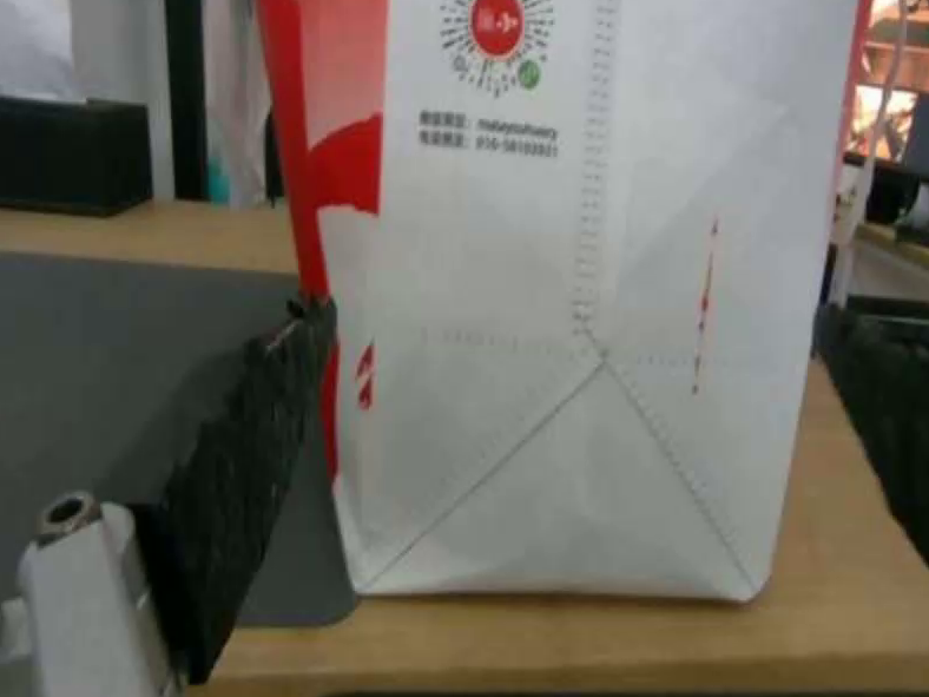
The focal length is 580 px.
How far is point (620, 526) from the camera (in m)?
0.25
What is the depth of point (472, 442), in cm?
24.8
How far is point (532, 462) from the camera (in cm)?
24.8
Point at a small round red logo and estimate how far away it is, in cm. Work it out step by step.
Pixel: (498, 17)
Edge pixels: (469, 21), (524, 21)
Span in the image = 524 - 469 = 55 px
Actual span: about 2.1 cm
Depth = focal length * actual span / span in the image = 580 * 2.1 / 55 = 22.1 cm
